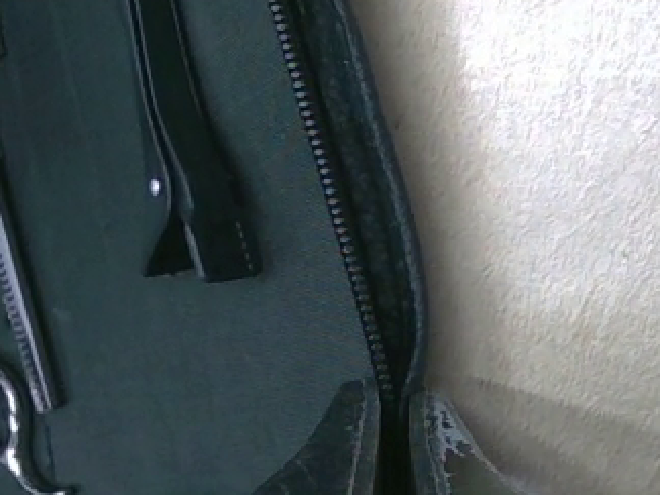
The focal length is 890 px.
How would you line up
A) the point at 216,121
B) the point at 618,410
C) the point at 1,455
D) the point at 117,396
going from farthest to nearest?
the point at 1,455 → the point at 117,396 → the point at 216,121 → the point at 618,410

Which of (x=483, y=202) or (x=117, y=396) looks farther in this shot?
(x=117, y=396)

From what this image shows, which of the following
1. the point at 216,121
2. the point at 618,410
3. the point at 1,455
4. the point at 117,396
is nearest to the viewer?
the point at 618,410

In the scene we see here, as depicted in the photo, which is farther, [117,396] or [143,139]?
[117,396]

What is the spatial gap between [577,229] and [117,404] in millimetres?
114

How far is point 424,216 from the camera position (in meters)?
0.160

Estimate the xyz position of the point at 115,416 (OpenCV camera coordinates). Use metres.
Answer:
(-0.048, 0.038, 0.205)

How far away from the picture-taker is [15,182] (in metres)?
0.222

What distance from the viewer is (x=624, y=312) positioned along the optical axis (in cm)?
13.8

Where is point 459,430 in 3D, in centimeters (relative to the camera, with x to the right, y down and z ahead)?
(1.8, 2.5, 11.9)

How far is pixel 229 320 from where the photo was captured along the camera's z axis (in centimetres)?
17.9

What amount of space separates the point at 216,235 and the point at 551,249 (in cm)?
6.3

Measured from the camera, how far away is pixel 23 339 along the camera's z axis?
0.725 ft

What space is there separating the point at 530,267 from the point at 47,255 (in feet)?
0.396

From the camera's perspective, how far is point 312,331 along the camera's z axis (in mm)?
166

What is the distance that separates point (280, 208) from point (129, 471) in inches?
3.03

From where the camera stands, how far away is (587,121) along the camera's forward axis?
0.140 meters

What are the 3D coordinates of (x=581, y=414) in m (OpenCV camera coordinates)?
(0.042, 0.028, 0.143)

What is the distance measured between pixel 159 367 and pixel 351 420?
0.082 meters

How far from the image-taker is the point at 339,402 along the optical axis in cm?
13.1

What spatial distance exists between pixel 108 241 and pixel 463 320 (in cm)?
8.6

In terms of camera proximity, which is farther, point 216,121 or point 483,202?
point 216,121

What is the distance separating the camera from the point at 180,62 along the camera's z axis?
0.176 metres
